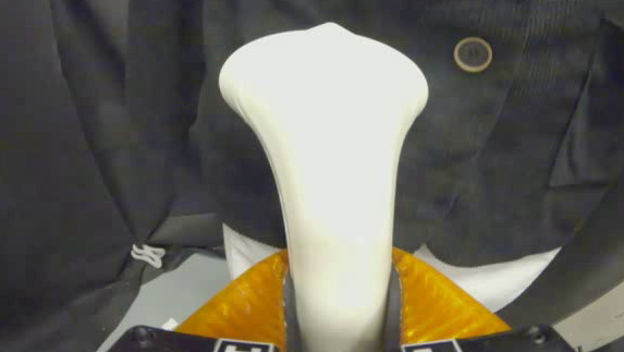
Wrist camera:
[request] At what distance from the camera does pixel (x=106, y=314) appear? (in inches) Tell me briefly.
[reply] Pixel (x=106, y=314) appears at a camera distance of 40.3 in.
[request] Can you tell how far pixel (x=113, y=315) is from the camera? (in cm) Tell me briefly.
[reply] Pixel (x=113, y=315) is at a depth of 104.5 cm.
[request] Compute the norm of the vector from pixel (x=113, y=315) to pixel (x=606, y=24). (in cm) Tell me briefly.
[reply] The distance separating pixel (x=113, y=315) and pixel (x=606, y=24) is roughly 147.8 cm.
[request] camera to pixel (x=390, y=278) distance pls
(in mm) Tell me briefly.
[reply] The distance between the lens and pixel (x=390, y=278) is 117 mm.
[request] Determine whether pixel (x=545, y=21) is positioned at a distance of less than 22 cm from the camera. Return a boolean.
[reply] true
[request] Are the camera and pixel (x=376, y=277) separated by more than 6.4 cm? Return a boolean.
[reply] true
